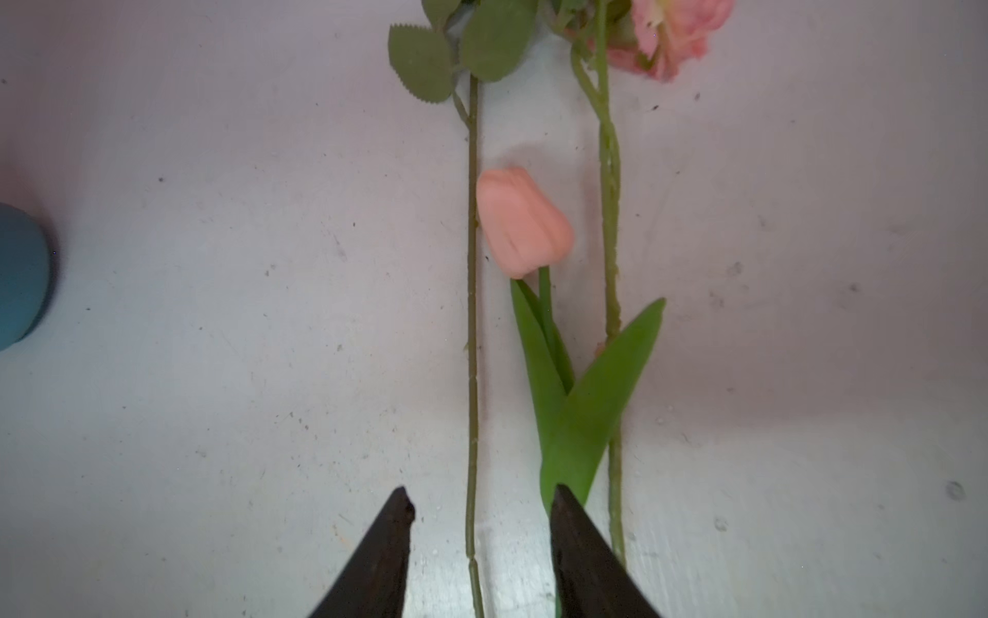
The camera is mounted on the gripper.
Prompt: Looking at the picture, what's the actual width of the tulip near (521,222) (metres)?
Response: 0.031 m

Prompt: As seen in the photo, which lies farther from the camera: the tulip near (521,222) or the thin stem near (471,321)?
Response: The thin stem

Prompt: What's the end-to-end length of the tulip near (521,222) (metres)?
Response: 0.043 m

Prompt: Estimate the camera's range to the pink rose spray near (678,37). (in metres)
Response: 0.144 m

